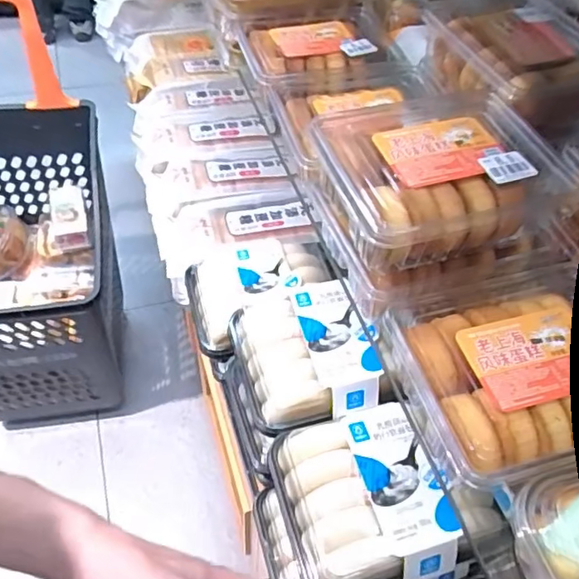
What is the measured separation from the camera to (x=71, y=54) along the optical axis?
2297 mm

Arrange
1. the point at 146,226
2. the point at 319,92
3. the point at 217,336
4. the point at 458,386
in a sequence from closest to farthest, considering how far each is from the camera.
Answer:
the point at 458,386 < the point at 319,92 < the point at 217,336 < the point at 146,226

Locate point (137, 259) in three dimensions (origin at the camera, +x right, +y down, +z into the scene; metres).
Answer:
(-0.452, -0.090, 1.645)

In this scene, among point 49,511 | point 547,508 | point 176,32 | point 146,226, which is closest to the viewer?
point 49,511

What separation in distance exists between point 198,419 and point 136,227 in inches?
26.00

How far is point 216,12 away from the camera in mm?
799

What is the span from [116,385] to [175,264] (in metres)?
0.550

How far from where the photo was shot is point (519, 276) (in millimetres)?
454

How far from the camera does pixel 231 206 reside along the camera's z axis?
85.6cm

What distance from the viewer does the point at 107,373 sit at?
48.05 inches

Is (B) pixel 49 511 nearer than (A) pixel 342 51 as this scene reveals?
Yes

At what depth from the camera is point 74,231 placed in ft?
3.846

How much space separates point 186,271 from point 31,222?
66.9 cm

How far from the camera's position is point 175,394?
1394 mm

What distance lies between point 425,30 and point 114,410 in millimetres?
1067

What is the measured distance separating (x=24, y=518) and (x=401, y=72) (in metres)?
0.570

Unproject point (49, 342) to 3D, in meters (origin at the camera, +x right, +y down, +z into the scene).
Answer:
(-0.454, 0.100, 1.049)

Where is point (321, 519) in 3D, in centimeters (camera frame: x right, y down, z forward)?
(2.8, 20.3, 49.0)

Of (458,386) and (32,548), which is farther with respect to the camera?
(458,386)

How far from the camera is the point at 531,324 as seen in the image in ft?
1.381

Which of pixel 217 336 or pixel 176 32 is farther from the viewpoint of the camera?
pixel 176 32

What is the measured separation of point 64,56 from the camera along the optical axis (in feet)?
7.608

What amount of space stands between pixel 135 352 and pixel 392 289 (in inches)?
45.62
